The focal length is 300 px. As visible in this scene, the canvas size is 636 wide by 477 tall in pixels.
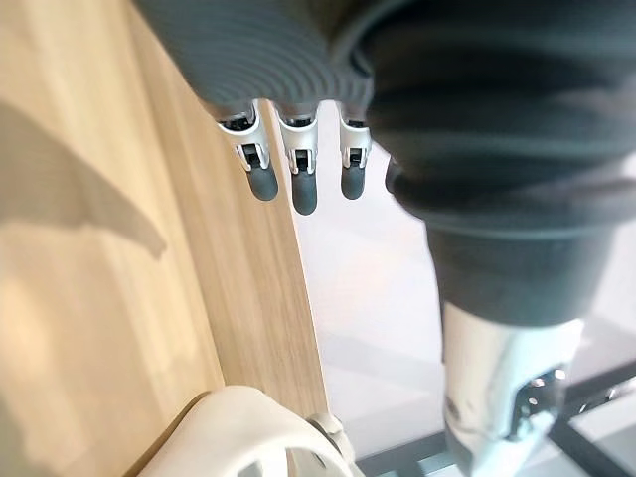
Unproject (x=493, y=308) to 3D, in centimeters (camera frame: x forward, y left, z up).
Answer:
(6.0, -3.3, -1.3)

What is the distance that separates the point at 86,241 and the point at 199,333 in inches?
2.90

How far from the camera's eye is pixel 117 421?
70 millimetres

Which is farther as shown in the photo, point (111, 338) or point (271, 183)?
point (271, 183)

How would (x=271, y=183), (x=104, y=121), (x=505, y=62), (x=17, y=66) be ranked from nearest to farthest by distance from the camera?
(x=505, y=62) → (x=17, y=66) → (x=104, y=121) → (x=271, y=183)

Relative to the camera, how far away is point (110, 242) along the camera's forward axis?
0.273 feet

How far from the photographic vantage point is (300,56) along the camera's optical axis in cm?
6.3

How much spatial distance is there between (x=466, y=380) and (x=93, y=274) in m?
0.09

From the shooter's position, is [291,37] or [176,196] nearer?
[291,37]

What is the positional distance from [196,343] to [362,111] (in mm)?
113

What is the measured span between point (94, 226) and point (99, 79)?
4.7 centimetres

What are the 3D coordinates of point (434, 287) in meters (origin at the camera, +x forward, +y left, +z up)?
(0.283, -0.100, -0.041)

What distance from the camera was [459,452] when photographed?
0.10 meters

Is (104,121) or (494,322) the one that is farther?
(104,121)

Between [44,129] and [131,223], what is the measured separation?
3.5 centimetres

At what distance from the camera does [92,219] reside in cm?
7.7

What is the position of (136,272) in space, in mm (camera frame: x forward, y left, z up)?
(93, 60, -9)

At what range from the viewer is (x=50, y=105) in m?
0.07

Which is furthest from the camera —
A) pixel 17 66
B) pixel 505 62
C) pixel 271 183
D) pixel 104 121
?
pixel 271 183

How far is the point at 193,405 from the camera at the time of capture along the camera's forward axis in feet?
0.35

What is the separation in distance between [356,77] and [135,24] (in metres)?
0.12

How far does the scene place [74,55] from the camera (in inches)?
3.09

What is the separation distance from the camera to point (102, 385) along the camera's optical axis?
2.72 inches
